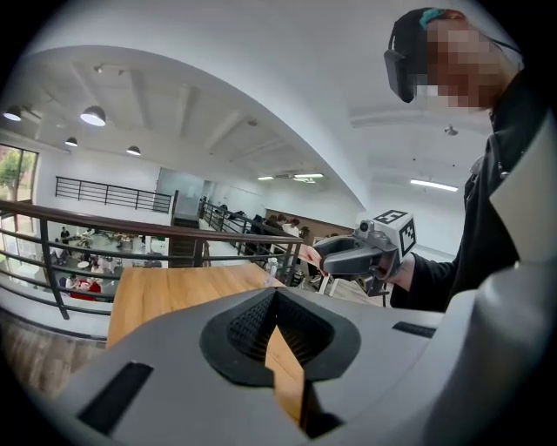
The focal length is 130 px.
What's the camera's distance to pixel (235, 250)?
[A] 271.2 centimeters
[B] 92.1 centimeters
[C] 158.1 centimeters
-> [A]
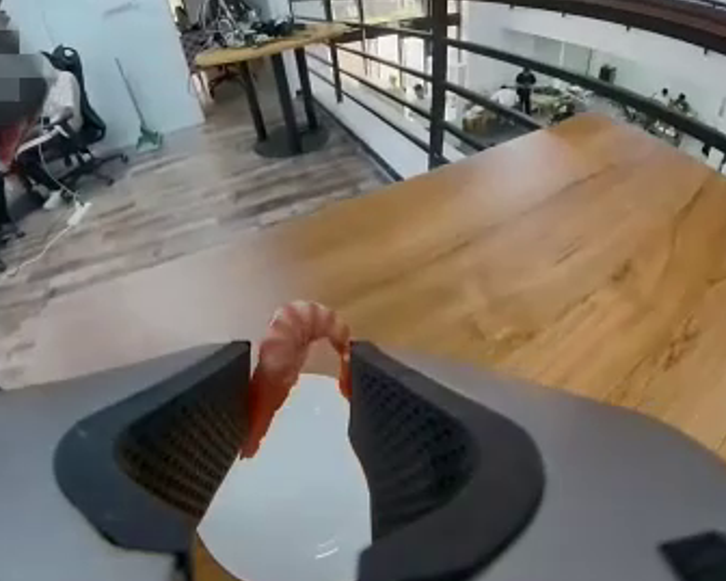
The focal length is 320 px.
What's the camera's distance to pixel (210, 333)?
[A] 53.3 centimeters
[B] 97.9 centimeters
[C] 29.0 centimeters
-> [C]
